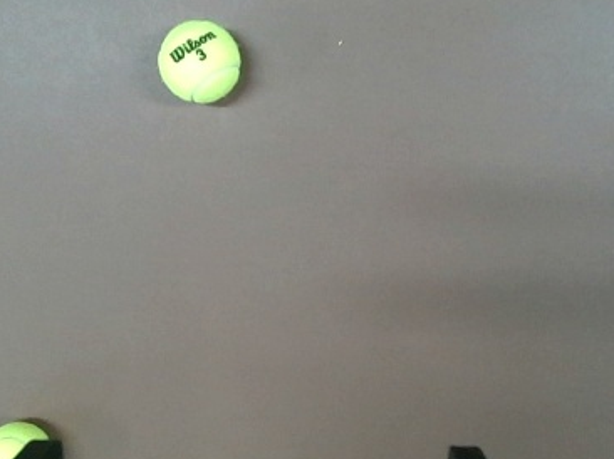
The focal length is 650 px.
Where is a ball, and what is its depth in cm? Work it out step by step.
Pixel: (200, 59)
Opposite edges: (200, 20), (200, 104)
Apparent span = 104 − 20 = 84 px
Physical span ≈ 6.8 cm
Depth = focal length × physical span ÷ apparent span = 650 × 6.8 ÷ 84 = 52.6 cm
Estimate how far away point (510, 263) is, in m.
0.615
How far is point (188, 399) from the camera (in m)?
0.646
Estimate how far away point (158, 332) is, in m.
0.633
